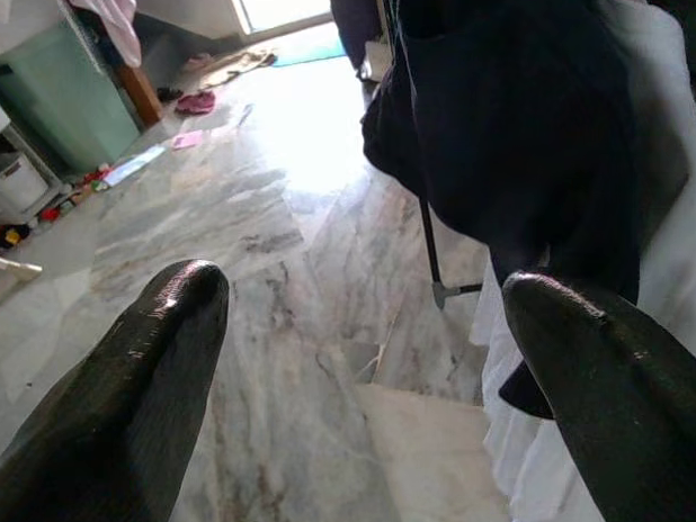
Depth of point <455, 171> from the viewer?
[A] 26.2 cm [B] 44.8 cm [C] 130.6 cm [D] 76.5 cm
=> A
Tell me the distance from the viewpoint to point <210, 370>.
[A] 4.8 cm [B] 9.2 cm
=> B
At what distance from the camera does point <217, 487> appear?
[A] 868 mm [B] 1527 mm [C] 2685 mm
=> A
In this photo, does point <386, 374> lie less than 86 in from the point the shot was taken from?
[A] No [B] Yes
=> B
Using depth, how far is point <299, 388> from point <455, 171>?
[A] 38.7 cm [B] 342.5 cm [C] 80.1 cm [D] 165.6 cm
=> C
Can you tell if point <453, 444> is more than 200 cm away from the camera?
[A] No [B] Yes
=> A
